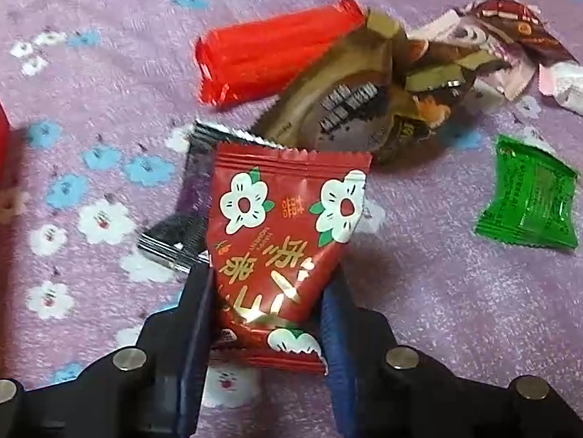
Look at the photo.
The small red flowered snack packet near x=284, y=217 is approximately thirty-four millimetres in width.
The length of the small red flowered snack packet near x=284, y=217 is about fifty-eight millimetres.
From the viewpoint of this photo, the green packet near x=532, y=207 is one hundred fifty millimetres away.
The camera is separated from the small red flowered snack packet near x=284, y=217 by one hundred thirteen millimetres.
